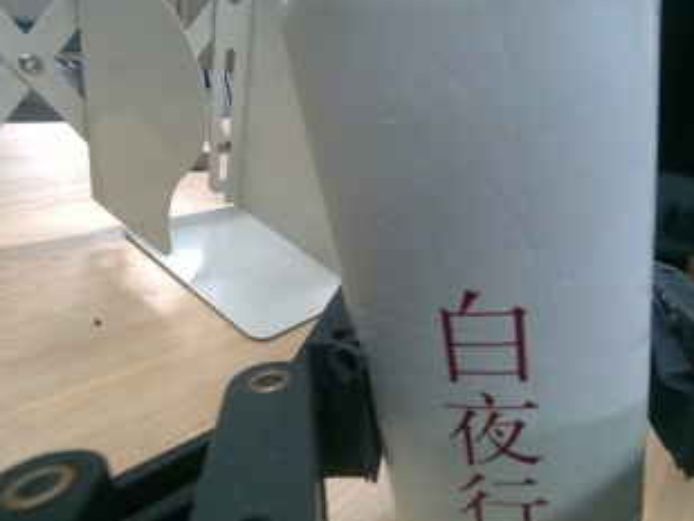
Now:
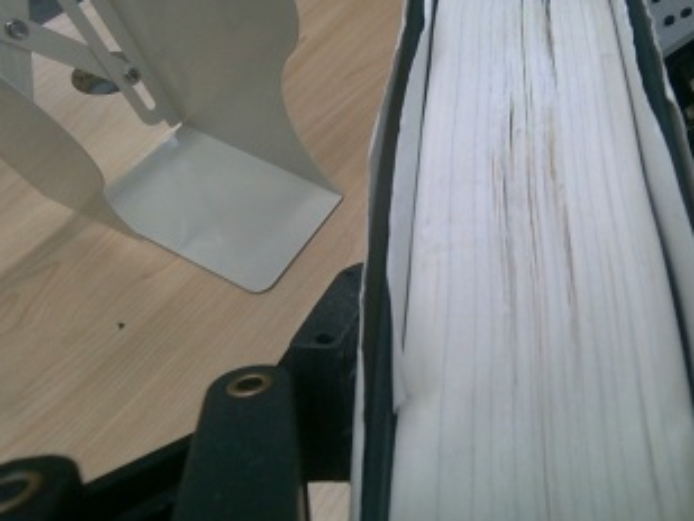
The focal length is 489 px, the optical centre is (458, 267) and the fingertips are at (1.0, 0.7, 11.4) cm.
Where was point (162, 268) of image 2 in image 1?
[167, 292]
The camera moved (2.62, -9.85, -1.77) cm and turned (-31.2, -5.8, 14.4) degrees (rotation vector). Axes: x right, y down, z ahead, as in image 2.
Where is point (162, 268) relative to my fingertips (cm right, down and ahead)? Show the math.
Match in image 1: (167, 292)
Lens distortion: small
Without the rotation = (167, 292) rotated by (31.2, 5.8, -14.4) degrees = (191, 88)
Parallax in y = 88 − 268 = -180 px
Pixels from centre = 88 − 267 = -179 px
Depth = (focal length × move down − pixels from centre × move ahead) ÷ parallax = (489 × (-9.85) − (-179) × (-1.77)) ÷ (-180) = (-4816.65 − 316.83) ÷ (-180) = -5133.48 ÷ (-180) = 28.5 cm
Right of the camera ≈ -17.4 cm
Down from the camera ≈ 0.0 cm
Offset = (right, down, depth) − fingertips = (-17.4, 0.0, 28.5) − (1.0, 0.7, 11.4) = (-18.4, -0.7, 17.1) cm
If I closed now, would that point be between the fingertips? no
